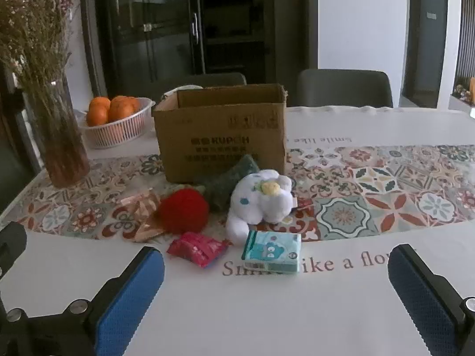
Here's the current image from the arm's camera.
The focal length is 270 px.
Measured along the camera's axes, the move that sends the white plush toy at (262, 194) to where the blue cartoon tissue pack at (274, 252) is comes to 1 inch to the right, 3 inches down and 2 inches back.
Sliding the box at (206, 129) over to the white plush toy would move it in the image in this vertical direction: down.
